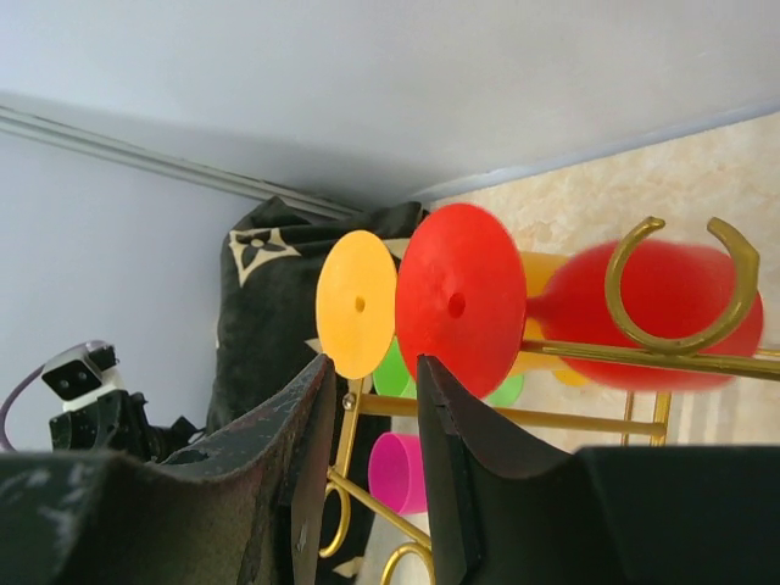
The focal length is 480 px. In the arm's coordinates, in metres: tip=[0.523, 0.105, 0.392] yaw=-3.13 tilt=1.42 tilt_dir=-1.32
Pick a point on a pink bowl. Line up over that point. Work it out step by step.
Pink bowl: at (396, 478)
Where the gripper would land: right of the image
Gap right in the image ≈ -0.340 m
Gap up in the image ≈ -0.014 m
Image right, in the arm's axes = (cos(yaw), sin(yaw)) = (cos(-3.13), sin(-3.13)) = (-1.000, -0.012)
Image up, in the arm's axes = (-sin(yaw), cos(yaw)) = (0.012, -1.000)
Move = gap right · image right + gap up · image up = -0.340 · (-1.000, -0.012) + (-0.014) · (0.012, -1.000) = (0.340, 0.018) m
Target = tip + move = (0.523, 0.105) + (0.340, 0.018) = (0.863, 0.123) m
Distance to move = √(0.340² + 0.018²) = 0.340 m
Lined up already (within 0.02 m)? 0.340 ≥ 0.02, so no
